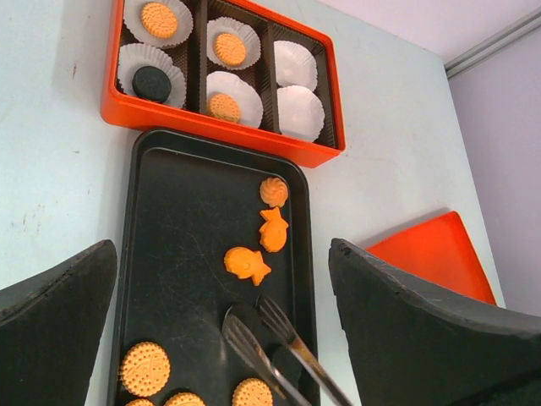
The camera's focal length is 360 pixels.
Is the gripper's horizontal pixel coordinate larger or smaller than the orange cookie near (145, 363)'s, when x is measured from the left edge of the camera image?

Larger.

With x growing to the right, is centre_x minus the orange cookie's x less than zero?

No.

